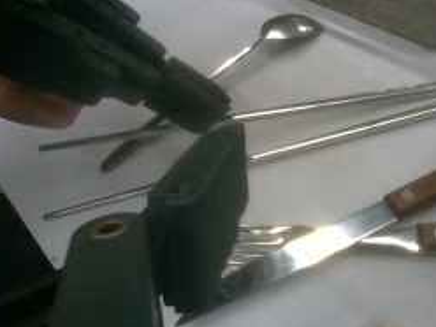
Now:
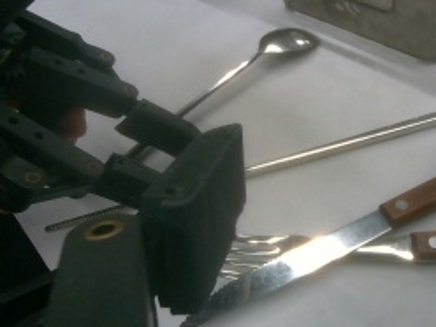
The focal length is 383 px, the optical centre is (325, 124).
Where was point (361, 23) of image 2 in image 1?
[365, 10]
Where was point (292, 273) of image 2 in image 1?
[296, 264]
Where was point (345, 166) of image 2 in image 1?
[349, 155]
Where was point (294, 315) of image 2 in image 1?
[297, 306]
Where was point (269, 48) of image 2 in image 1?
[271, 34]
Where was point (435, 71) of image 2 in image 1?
out of view
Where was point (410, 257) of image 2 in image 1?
[416, 248]
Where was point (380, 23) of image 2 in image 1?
[385, 10]
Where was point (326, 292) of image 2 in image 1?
[330, 283]
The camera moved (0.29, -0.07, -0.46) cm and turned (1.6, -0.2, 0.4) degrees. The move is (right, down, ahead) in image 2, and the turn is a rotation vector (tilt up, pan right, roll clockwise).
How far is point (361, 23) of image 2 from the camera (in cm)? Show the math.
Same point in image 1: (365, 10)
Lens distortion: small
Without the rotation = (365, 10) rotated by (-1.6, 0.2, -0.4) degrees = (365, 21)
Parallax in x = 365 - 361 = 4 px, too small to triangulate
Estimated depth ≈ 28.5 cm
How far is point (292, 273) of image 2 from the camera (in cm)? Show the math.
Same point in image 1: (296, 264)
Lens distortion: small
Without the rotation = (296, 264) rotated by (-1.6, 0.2, -0.4) degrees = (298, 276)
Parallax in x = 298 - 292 = 6 px, too small to triangulate
Estimated depth ≈ 17.6 cm
